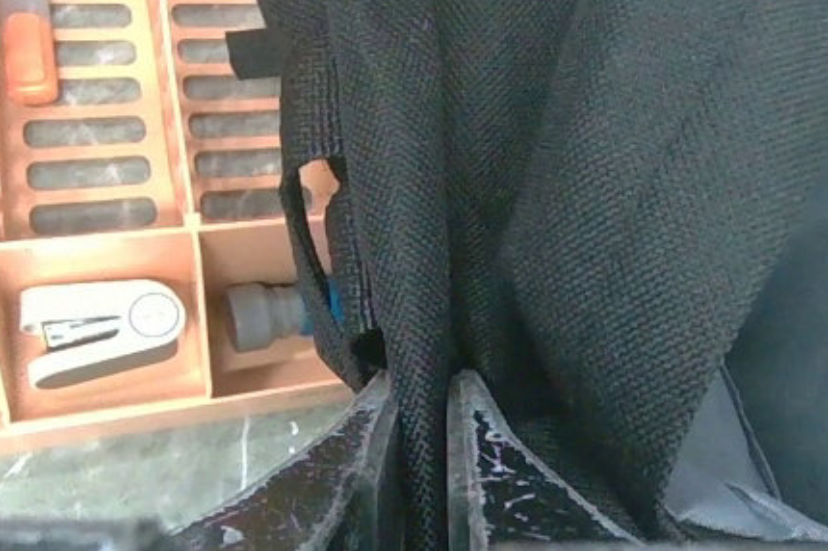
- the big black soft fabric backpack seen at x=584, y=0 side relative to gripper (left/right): Right
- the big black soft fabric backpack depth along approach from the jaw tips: 5.7 cm
